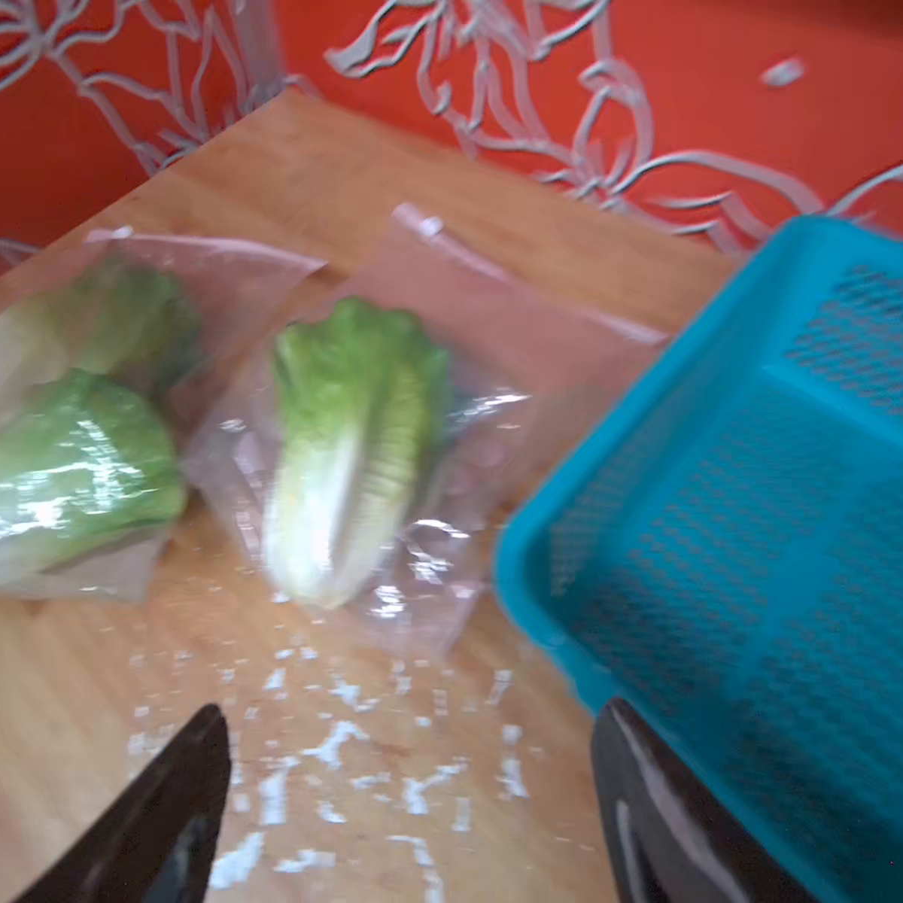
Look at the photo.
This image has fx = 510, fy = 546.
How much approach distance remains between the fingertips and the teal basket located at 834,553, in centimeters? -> 20.8 centimeters
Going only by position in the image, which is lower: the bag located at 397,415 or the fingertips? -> the fingertips
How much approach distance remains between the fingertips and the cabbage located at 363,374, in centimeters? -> 23.2 centimeters
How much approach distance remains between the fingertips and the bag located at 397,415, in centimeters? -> 22.0 centimeters
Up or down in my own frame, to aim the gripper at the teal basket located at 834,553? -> down
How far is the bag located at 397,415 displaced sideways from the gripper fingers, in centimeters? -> left by 1.3 centimeters
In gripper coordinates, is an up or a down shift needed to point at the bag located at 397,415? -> down
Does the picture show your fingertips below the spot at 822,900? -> no
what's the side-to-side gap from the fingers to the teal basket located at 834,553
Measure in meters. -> right by 0.275 meters
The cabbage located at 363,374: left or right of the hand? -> left
